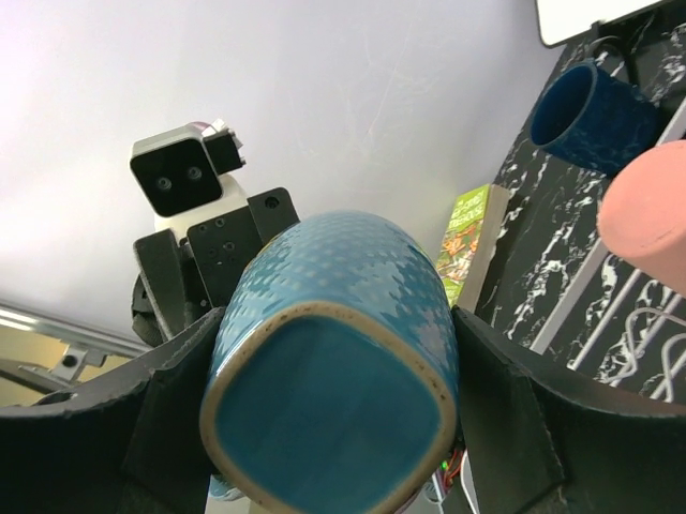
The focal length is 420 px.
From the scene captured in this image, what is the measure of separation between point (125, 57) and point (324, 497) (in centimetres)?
71.6

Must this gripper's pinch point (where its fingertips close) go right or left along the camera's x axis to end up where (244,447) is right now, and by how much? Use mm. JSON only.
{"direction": "left", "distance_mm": 20}

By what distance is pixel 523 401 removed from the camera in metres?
0.082

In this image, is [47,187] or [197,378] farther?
[47,187]

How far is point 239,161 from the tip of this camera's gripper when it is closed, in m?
0.138

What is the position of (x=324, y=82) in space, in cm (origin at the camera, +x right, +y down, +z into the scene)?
(-3.6, -27.8, 65.1)

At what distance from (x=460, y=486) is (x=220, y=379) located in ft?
1.635

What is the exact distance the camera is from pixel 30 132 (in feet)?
2.139

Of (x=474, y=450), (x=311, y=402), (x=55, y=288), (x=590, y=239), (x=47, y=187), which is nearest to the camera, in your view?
(x=311, y=402)

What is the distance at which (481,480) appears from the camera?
0.356 ft

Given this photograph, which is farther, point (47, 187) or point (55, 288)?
point (55, 288)

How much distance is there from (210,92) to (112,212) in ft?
0.882

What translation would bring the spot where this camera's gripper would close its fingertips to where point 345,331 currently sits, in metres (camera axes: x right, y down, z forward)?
(0.001, -0.005, -0.064)

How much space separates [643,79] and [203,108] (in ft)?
1.914

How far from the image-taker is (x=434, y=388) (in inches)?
3.45

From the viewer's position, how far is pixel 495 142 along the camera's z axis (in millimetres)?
698

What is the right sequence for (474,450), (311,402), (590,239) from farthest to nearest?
(590,239), (474,450), (311,402)

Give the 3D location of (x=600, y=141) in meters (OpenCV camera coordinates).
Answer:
(0.242, -0.115, 0.397)

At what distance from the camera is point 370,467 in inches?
3.52

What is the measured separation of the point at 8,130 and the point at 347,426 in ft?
2.649

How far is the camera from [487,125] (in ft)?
2.258

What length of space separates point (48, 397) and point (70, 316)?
86.2 centimetres

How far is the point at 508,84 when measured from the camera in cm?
66.3

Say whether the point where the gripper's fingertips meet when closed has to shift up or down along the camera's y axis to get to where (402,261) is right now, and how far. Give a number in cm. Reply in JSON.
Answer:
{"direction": "up", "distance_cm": 1.9}

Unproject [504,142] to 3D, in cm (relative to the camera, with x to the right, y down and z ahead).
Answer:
(26.3, -19.9, 69.9)

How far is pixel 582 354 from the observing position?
39.4 centimetres
